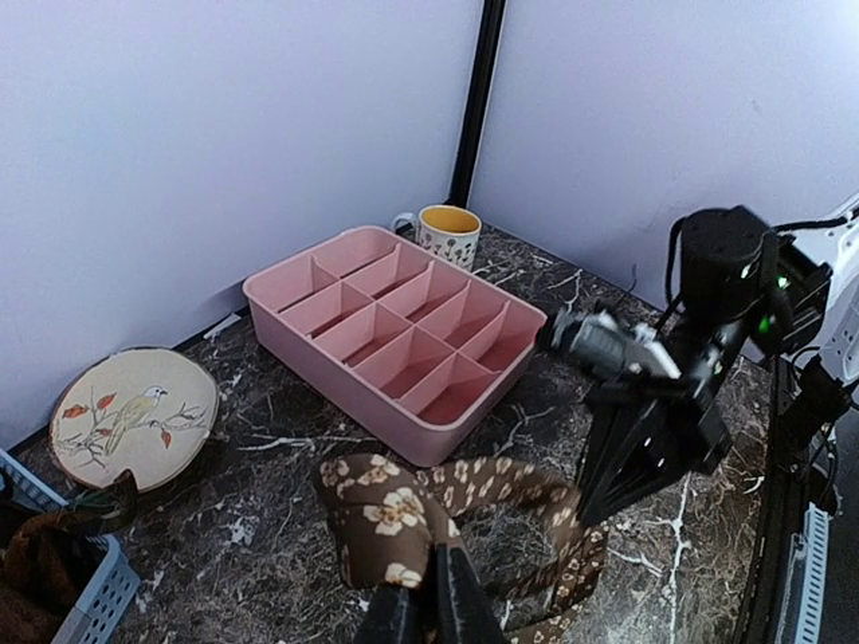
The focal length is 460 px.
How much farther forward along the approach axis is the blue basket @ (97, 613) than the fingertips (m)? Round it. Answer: The blue basket @ (97, 613) is 0.07 m ahead.
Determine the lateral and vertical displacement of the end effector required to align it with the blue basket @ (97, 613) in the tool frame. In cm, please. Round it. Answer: Move the gripper 25 cm left and 21 cm down.
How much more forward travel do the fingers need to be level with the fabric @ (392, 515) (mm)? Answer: Close to 6 mm.
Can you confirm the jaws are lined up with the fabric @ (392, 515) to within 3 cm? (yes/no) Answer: yes
